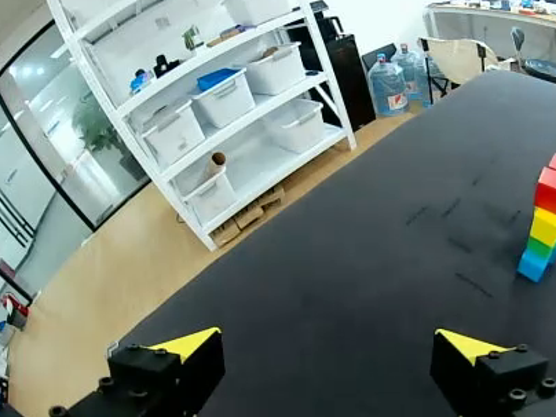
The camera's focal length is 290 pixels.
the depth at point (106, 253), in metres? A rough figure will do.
About 2.3m.
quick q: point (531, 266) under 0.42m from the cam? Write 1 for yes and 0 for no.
1
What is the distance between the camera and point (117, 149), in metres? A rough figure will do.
About 2.7m.
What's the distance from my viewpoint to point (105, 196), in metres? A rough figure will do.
About 2.8m.
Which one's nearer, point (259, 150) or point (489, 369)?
Point (489, 369).
